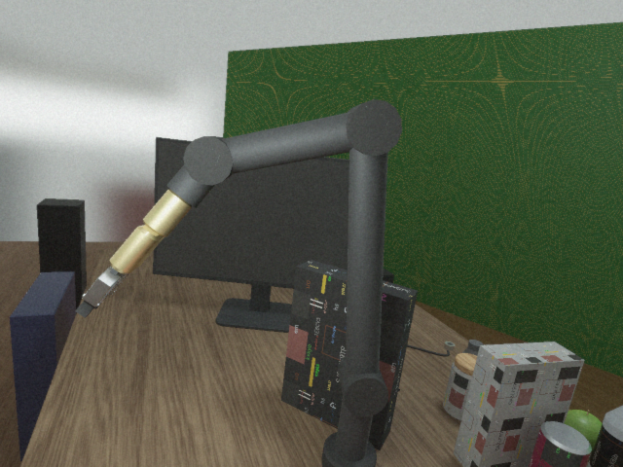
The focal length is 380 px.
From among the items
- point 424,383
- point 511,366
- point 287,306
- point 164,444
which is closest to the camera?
point 511,366

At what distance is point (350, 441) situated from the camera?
23.00 inches

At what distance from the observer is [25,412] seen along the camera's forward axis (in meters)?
1.559

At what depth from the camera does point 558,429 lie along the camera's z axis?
1.934ft

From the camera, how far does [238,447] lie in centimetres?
63.7

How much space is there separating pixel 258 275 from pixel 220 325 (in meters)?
0.167

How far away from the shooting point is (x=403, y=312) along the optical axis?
60.5 cm

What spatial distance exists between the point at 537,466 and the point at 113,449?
663 mm

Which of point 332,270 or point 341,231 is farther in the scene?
point 341,231

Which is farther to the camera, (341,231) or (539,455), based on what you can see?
(341,231)

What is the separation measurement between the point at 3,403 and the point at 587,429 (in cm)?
243.0

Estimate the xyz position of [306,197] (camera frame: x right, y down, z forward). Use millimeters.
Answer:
(-14, -98, 1020)

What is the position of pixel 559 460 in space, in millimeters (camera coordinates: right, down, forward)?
(364, 334, 559)

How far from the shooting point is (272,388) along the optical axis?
79.4 cm

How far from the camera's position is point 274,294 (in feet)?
4.164

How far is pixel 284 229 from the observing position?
40.96 inches

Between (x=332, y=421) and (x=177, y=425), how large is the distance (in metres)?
0.276
